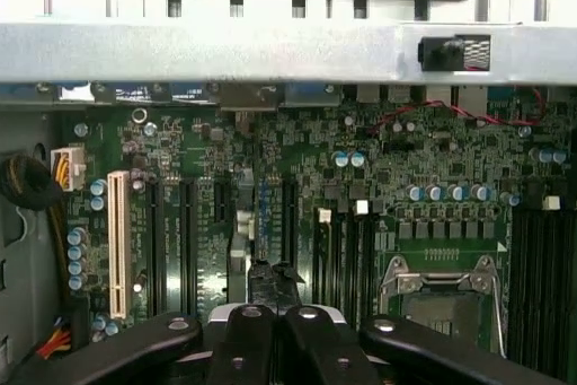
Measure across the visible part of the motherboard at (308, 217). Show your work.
Actual span ≈ 27.6 cm
Endpoints: (68, 215), (514, 220)
Span in pixels = √((514 − 68)² + (220 − 215)²) = 446 px
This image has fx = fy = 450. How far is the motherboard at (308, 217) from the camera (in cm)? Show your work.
Distance from the camera = focal length × actual span / span in pixels = 450 × 27.6 / 446 = 27.8 cm
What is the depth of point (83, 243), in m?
0.268
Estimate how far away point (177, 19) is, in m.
0.116
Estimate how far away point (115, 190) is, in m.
0.258
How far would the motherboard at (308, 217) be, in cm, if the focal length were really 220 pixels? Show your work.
Distance from the camera = focal length × actual span / span in pixels = 220 × 27.6 / 446 = 13.6 cm
